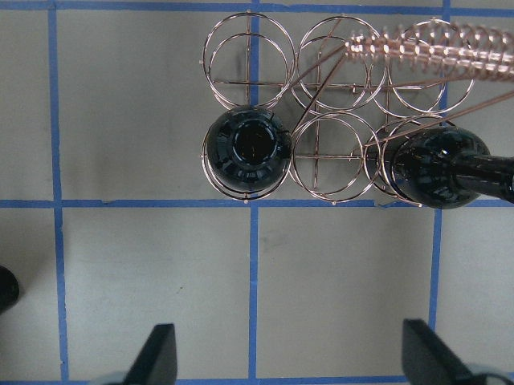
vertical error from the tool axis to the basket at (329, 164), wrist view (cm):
up 5.8
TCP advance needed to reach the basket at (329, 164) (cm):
31.9
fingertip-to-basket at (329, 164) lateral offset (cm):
right 7.6
